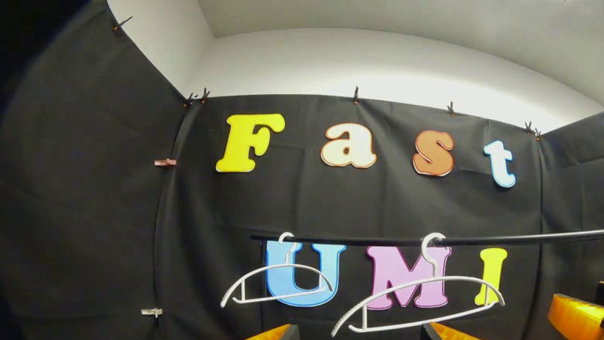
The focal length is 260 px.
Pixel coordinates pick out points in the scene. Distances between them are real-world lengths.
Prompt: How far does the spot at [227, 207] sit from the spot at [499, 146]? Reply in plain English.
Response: That's roughly 1353 millimetres.

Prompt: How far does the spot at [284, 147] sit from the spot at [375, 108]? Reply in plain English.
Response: That's roughly 494 millimetres.

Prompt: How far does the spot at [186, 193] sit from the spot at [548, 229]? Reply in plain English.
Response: That's roughly 1718 millimetres.

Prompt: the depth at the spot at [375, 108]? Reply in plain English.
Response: 1179 millimetres from the camera.

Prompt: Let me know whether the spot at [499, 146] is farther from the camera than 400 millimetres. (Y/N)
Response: Y

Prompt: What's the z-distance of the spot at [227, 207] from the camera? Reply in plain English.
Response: Depth: 1032 millimetres.

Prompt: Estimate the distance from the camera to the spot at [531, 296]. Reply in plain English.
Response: Depth: 657 millimetres.

